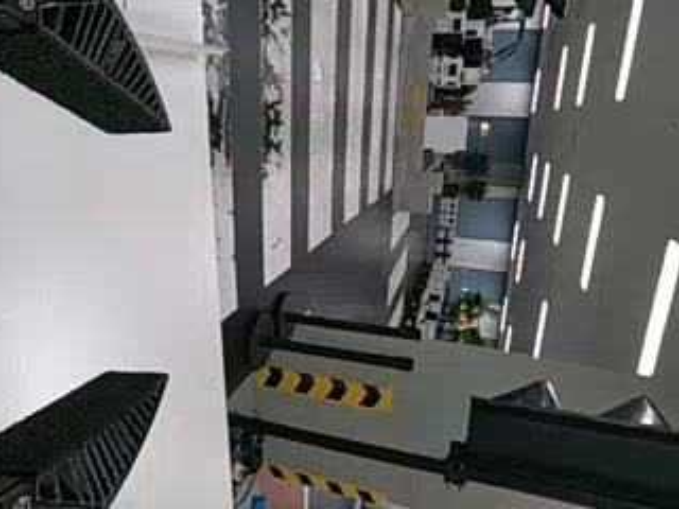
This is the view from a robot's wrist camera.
1. Is the spot at pixel column 474, row 389 further back in the scene than the spot at pixel column 219, row 416? Write 1 for yes and 0 for no.
1
2. how far is it the spot at pixel column 276, row 374 to the spot at pixel column 323, row 213
(Unit: feet)
4.5 ft.
3. Is the spot at pixel column 177, row 43 nearer than 0.7 ft to the camera or not? Write 1 for yes and 0 for no.
0
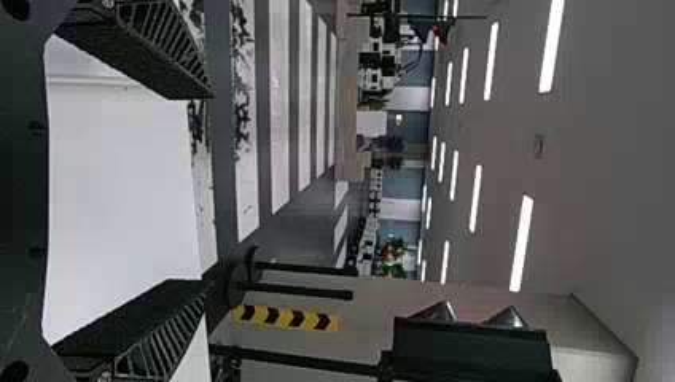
4. Is the spot at pixel column 266, row 229 further back in the scene than the spot at pixel column 312, row 210? Write 1 for yes and 0 for no.
0
5. how far is it the spot at pixel column 312, row 210 to the spot at pixel column 459, row 77
(Unit: feet)
19.2 ft.
6. Is the spot at pixel column 234, row 212 nearer than 20 ft to the camera or not? Write 1 for yes and 0 for no.
1
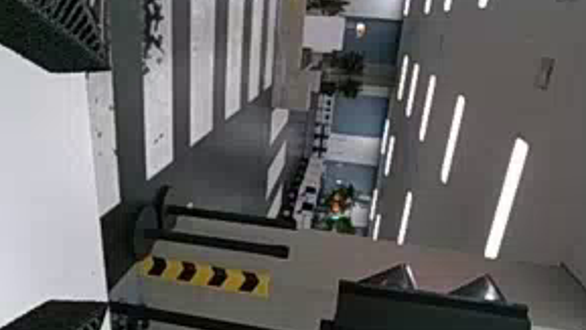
7. Is the spot at pixel column 173, row 294 further back in the scene than the spot at pixel column 266, row 154? Write 1 for yes and 0 for no.
0
8. how far is it the spot at pixel column 130, row 286 to the spot at pixel column 477, row 1
(Unit: feet)
19.0 ft.
9. Is the spot at pixel column 264, row 142 nearer than 11 ft to the camera or not? Write 1 for yes and 0 for no.
0
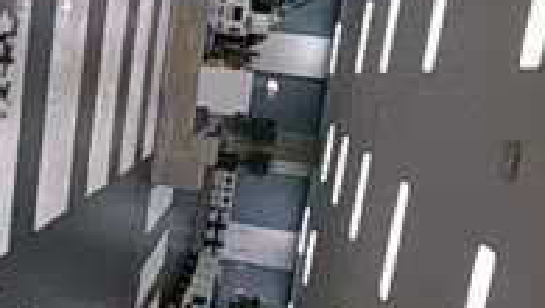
10. Is the spot at pixel column 166, row 245 further back in the scene than the spot at pixel column 322, row 303? Write 1 for yes and 0 for no.
0
11. how far is it the spot at pixel column 166, row 245 to the spot at pixel column 356, row 85
(Unit: feet)
14.2 ft.
12. Is the spot at pixel column 512, row 119 nearer than 10 ft to the camera or not? Write 1 for yes and 0 for no.
0
